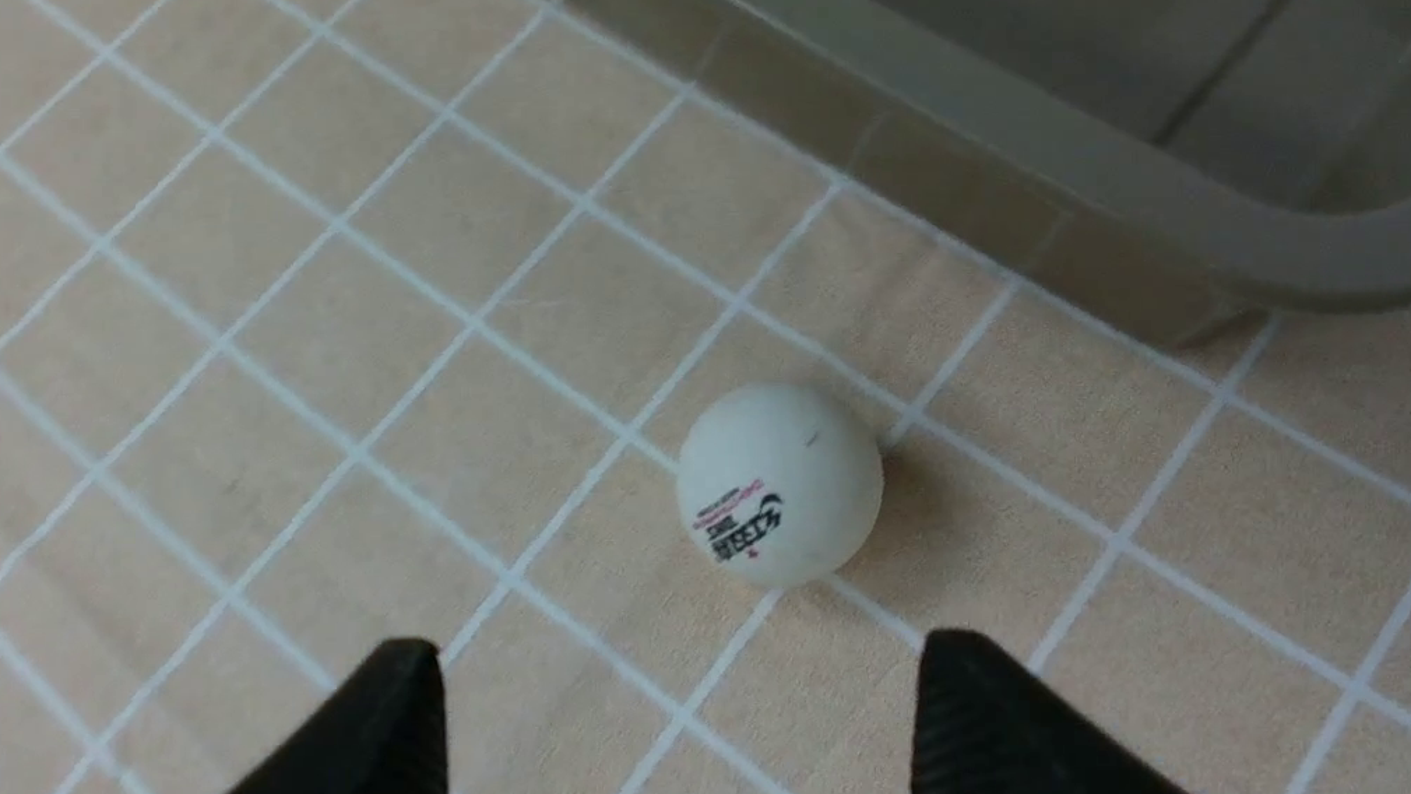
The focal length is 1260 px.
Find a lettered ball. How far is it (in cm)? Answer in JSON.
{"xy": [780, 484], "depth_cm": 23.4}
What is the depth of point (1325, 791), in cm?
23.1
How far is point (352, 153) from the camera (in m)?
0.332
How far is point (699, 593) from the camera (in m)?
0.265
